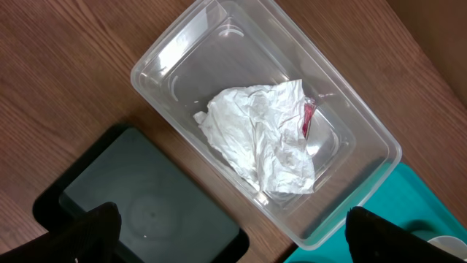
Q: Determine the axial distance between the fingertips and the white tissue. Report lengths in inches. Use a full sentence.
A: Depth-wise, along the approach, the white tissue lies in front of the fingers by 9.4 inches.
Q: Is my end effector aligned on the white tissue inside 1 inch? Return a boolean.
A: false
